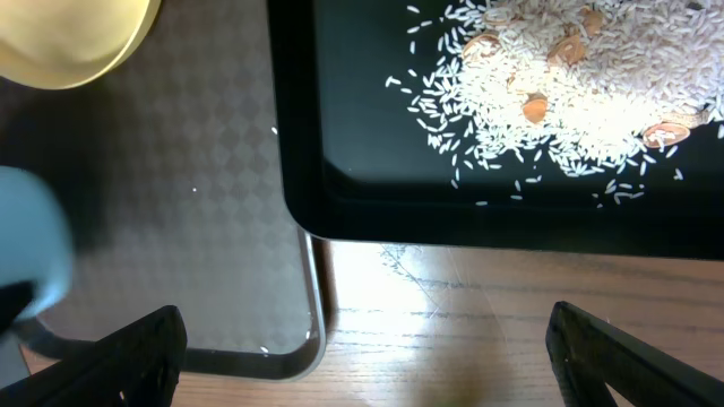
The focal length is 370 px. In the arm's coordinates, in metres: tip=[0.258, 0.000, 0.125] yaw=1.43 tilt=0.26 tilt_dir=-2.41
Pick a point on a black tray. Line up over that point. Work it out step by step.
Black tray: pixel (368, 190)
Spot straight below the gripper: (405, 202)
Gap right in the picture ≈ -0.023 m
Gap up in the picture ≈ 0.006 m
Picture right, in the arm's axes = (cos(yaw), sin(yaw)) = (cos(1.43), sin(1.43)) = (0.140, 0.990)
Picture up, in the arm's axes = (-sin(yaw), cos(yaw)) = (-0.990, 0.140)
Move = gap right × picture right + gap up × picture up = -0.023 × (0.140, 0.990) + 0.006 × (-0.990, 0.140) = (-0.009, -0.022) m
Goal = tip + move = (0.258, 0.000) + (-0.009, -0.022) = (0.249, -0.022) m
Distance to move = √((-0.009)² + (-0.022)²) = 0.024 m
Lined up already (within 0.02 m)? 0.024 ≥ 0.02, so no
